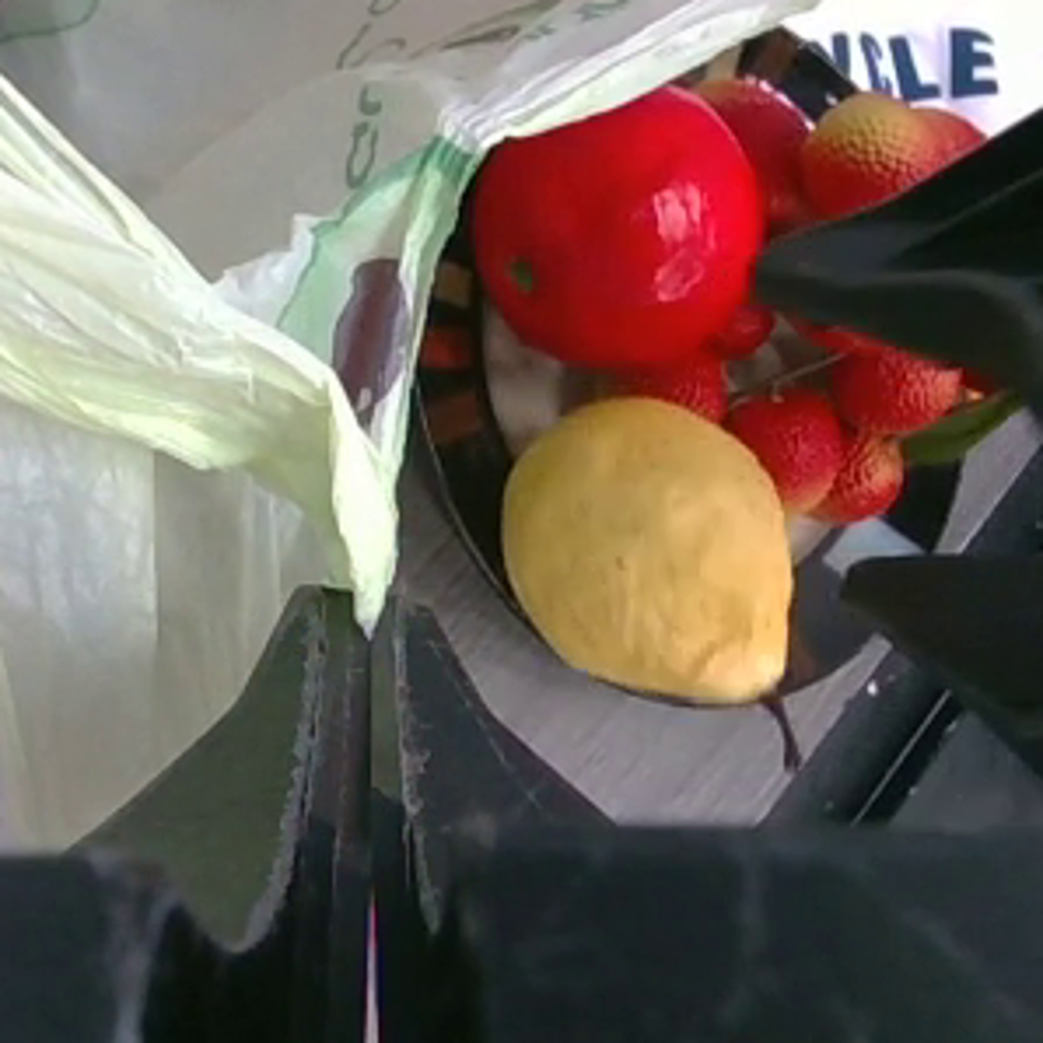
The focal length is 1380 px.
[request] Planning a pinch grasp: is the lemon narrower than the 5.5 inches finger gap? Write 1 for yes and 0 for no.
[reply] 1
[request] How far off is the lemon from whoever took this picture?
[reply] 13.4 inches.
